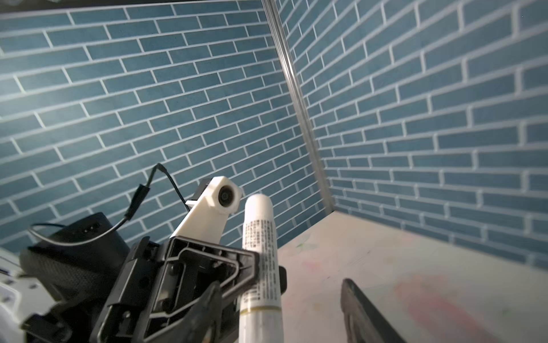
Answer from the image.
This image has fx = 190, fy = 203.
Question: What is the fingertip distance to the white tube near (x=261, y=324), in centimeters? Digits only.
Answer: 2.6

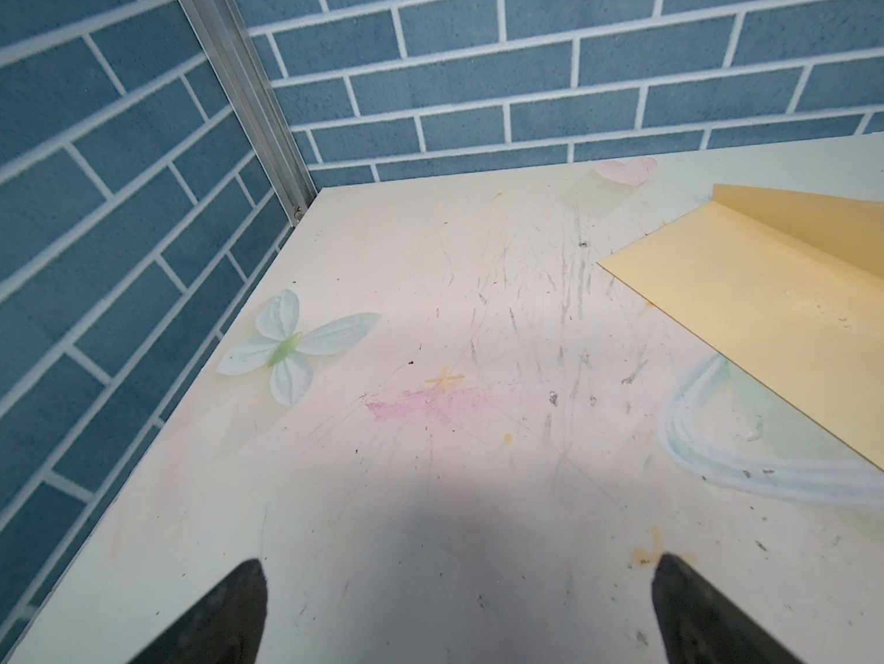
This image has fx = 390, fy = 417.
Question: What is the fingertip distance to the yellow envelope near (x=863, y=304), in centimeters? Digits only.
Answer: 28.1

